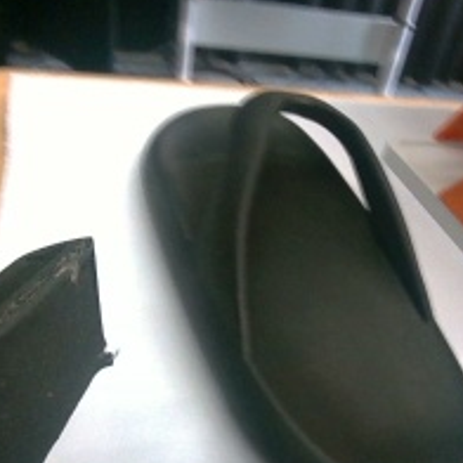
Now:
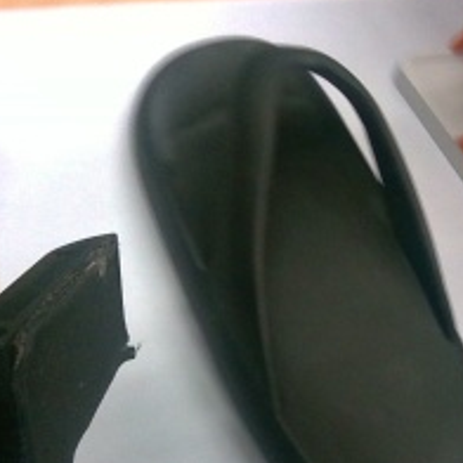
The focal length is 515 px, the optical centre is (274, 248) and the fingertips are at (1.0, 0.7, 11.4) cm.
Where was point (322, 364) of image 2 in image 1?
[298, 332]
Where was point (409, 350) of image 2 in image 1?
[386, 327]
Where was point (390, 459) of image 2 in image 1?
[361, 412]
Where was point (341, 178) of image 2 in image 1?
[328, 201]
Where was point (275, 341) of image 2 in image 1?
[254, 312]
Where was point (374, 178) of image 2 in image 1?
[359, 203]
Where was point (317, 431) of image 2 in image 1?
[288, 383]
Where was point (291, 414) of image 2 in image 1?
[268, 372]
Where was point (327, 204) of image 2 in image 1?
[313, 217]
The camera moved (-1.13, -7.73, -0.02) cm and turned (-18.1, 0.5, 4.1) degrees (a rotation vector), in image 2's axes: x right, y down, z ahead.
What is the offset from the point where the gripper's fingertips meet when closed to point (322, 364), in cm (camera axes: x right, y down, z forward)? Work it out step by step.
In image 1: (298, 332)
Lens distortion: small
Without the rotation = (298, 332) rotated by (18.1, -0.5, -4.1) degrees = (294, 166)
Parallax in y = 166 - 364 = -198 px
Pixels from centre = 166 - 248 = -82 px
Depth = (focal length × move down - pixels from centre × move ahead) / parallax = (515 × (-7.73) - (-82) × (-0.02)) / (-198) = (-3980.95 - 1.64) / (-198) = -3982.59 / (-198) = 20.1 cm
Right of the camera = (x - centre x) × depth / focal length = (322 - 274) × 20.1 / 515 = 1.9 cm
Down from the camera = (y - centre y) × depth / focal length = (364 - 248) × 20.1 / 515 = 4.5 cm
Offset = (right, down, depth) - fingertips = (1.9, 4.5, 20.1) - (1.0, 0.7, 11.4) = (0.9, 3.8, 8.7) cm
Between the fingers? no
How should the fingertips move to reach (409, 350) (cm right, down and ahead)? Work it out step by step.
In image 1: (386, 327)
Lens distortion: small
Without the rotation = (386, 327) rotated by (18.1, -0.5, -4.1) degrees = (381, 155)
Parallax in y = 155 - 350 = -195 px
Pixels from centre = 155 - 248 = -93 px
Depth = (focal length × move down - pixels from centre × move ahead) / parallax = (515 × (-7.73) - (-93) × (-0.02)) / (-195) = (-3980.95 - 1.86) / (-195) = -3982.81 / (-195) = 20.4 cm
Right of the camera = (x - centre x) × depth / focal length = (409 - 274) × 20.4 / 515 = 5.3 cm
Down from the camera = (y - centre y) × depth / focal length = (350 - 248) × 20.4 / 515 = 4.0 cm
Offset = (right, down, depth) - fingertips = (5.3, 4.0, 20.4) - (1.0, 0.7, 11.4) = (4.3, 3.3, 9.0) cm
Between the fingers? no
